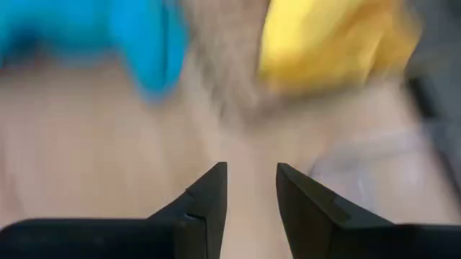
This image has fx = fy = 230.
(1) how far do I still have to push forward to be even with the yellow cloth seen at column 333, row 39
I need it in inches. Number only.
Solution: 6.4
(2) Lateral offset direction of the yellow cloth seen at column 333, row 39 relative to the TCP: left or right?
Solution: right
(3) Given the wrist camera frame, should the end effector be moved up or down to point directly at the yellow cloth seen at column 333, row 39?
Solution: up
